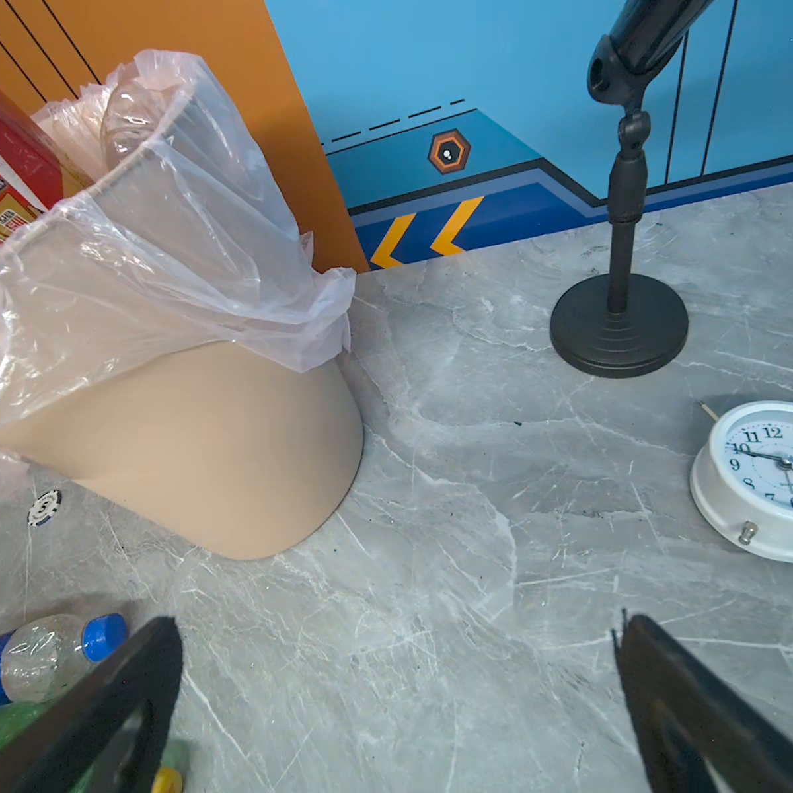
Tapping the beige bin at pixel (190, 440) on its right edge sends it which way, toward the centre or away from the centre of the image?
Away from the centre.
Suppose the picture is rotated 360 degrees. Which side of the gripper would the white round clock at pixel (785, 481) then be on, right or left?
Right.
